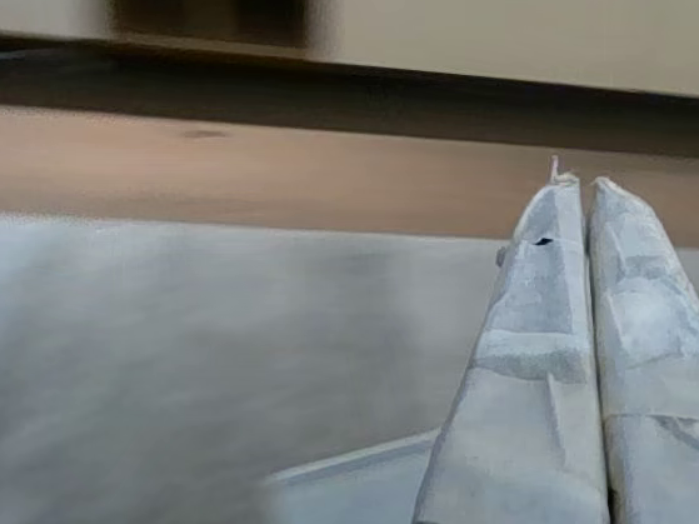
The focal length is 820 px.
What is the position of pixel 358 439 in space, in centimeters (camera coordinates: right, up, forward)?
(1.2, -20.4, 94.3)

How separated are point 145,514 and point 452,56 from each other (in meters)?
0.938

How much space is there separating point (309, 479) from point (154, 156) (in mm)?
697

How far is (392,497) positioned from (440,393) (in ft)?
0.552

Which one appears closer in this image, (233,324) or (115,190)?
(233,324)

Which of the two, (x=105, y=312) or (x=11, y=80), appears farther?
(x=11, y=80)

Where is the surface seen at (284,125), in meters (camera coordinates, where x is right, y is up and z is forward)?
(-0.112, 0.244, 1.505)

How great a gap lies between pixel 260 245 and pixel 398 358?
11.54 inches

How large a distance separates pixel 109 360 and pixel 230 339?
0.454ft

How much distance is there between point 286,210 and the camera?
1.295 metres

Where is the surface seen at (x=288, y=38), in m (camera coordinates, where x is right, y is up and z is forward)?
(-0.103, 0.391, 1.457)

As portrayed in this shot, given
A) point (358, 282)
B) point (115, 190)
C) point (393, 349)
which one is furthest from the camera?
point (115, 190)

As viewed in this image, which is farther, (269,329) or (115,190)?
(115,190)

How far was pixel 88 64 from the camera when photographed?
1626mm

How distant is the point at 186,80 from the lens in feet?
5.266

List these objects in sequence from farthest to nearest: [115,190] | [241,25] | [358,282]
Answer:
[241,25], [115,190], [358,282]

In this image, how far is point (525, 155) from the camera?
4.838ft

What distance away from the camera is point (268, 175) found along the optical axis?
136.9cm

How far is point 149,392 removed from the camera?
3.248ft

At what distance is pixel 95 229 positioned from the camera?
1230 millimetres

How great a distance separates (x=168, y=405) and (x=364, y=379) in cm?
22.5

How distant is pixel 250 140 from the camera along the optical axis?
4.758 feet

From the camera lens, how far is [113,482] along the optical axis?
89.3 centimetres
